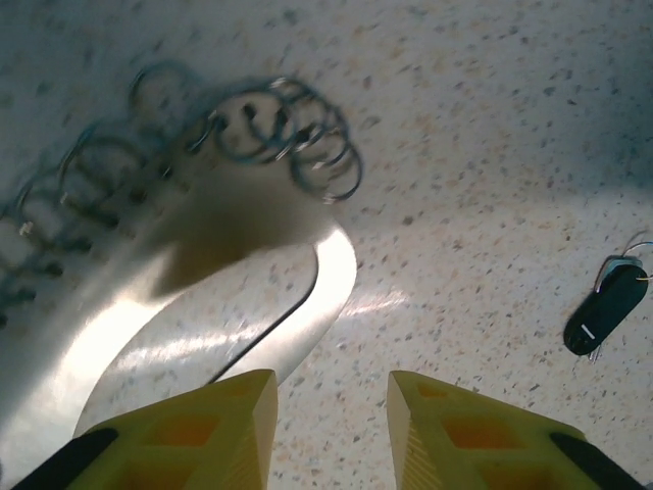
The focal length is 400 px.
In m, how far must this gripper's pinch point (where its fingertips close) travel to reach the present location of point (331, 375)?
0.057

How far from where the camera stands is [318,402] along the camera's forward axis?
0.492 feet

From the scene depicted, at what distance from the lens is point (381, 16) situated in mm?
119

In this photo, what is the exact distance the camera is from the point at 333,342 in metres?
0.145

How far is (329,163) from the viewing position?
0.126 metres

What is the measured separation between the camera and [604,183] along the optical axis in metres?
0.163

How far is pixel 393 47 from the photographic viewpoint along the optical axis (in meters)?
0.123

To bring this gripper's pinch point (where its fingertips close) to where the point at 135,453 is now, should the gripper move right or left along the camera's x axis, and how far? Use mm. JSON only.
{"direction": "left", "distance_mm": 30}

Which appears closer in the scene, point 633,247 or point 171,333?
point 171,333

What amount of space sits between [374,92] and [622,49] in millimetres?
102

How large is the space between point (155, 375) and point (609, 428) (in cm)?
22.9

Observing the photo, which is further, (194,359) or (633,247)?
(633,247)

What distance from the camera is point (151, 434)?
0.064 m

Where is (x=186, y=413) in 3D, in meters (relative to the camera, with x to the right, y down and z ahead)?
(-0.025, 0.030, 0.070)

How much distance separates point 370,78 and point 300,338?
8.9 cm

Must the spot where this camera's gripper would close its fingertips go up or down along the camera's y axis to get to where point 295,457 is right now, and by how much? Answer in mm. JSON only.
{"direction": "down", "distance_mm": 49}

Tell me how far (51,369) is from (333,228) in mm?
96

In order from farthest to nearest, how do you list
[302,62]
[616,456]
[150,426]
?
[616,456] → [302,62] → [150,426]

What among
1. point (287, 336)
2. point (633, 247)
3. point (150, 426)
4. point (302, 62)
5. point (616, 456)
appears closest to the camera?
point (150, 426)

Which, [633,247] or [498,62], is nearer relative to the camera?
[498,62]

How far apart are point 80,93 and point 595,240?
7.72 inches

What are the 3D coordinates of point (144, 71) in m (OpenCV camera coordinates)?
(-0.049, -0.046, 0.105)

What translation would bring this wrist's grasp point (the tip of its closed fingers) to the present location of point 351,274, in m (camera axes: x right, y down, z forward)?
(0.007, -0.024, 0.046)

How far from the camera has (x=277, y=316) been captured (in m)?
0.135

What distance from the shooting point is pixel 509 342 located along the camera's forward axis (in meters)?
0.171

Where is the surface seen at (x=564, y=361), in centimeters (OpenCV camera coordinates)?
(11.2, 5.5, 18.5)

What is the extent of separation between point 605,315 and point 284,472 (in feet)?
0.512
